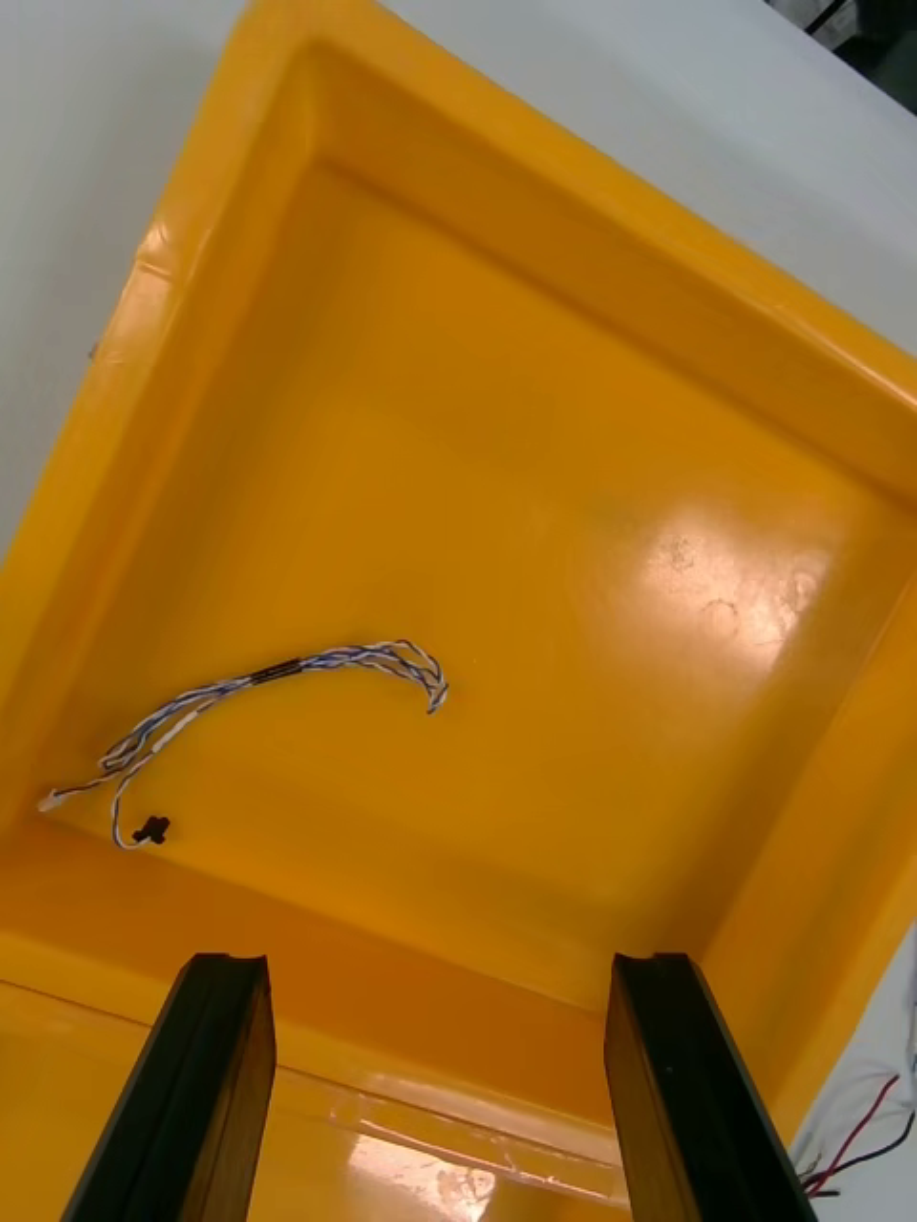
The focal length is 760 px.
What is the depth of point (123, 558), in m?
0.276
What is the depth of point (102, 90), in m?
0.255
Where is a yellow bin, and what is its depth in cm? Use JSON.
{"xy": [663, 554], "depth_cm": 31.4}
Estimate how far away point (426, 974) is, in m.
0.312
